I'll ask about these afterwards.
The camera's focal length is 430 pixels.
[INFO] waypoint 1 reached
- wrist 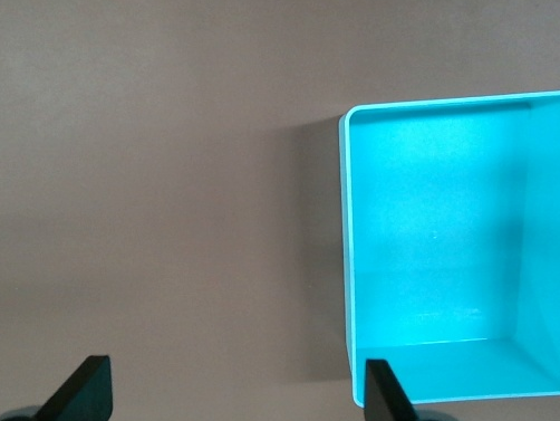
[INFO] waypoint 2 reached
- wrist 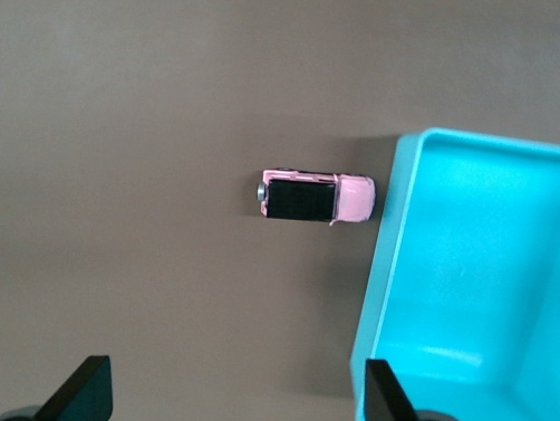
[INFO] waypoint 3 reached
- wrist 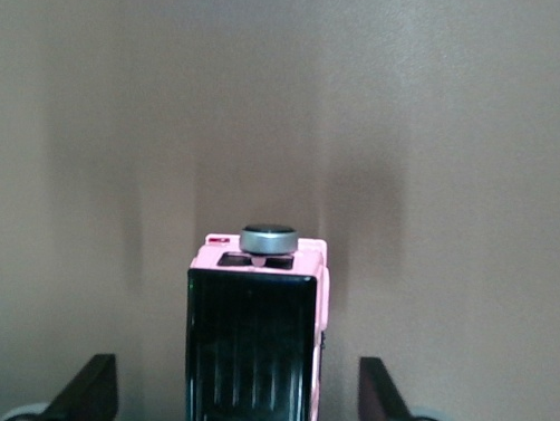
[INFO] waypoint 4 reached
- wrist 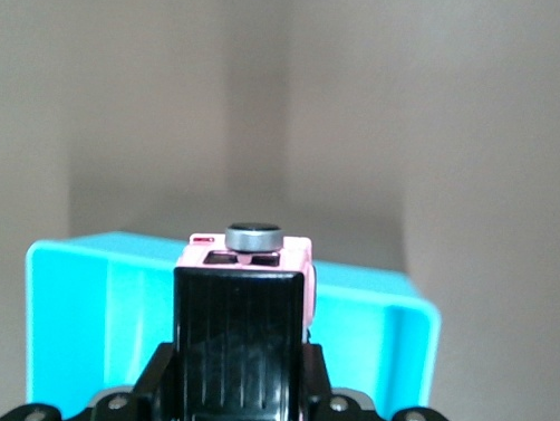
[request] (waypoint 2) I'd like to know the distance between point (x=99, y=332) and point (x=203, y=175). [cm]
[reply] 25 centimetres
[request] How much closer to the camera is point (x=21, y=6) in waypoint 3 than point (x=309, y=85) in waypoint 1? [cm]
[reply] 30 centimetres
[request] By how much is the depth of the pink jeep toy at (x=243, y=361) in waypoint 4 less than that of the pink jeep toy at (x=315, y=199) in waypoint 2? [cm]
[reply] 31 centimetres
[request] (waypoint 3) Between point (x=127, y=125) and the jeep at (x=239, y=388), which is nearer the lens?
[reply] the jeep at (x=239, y=388)
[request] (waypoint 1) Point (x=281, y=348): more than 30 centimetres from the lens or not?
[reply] yes
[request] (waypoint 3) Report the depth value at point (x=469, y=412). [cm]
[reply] 19 centimetres
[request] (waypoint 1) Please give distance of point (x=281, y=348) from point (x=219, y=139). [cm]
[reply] 28 centimetres
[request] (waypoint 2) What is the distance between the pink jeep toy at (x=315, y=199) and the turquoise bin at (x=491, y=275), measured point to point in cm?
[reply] 25 centimetres
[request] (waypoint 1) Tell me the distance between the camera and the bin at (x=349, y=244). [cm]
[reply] 44 centimetres
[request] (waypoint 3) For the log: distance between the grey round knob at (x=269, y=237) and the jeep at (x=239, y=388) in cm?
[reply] 5 centimetres
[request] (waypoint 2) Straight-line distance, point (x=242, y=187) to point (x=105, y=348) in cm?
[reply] 28 centimetres
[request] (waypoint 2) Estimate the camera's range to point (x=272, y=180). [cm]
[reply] 45 centimetres
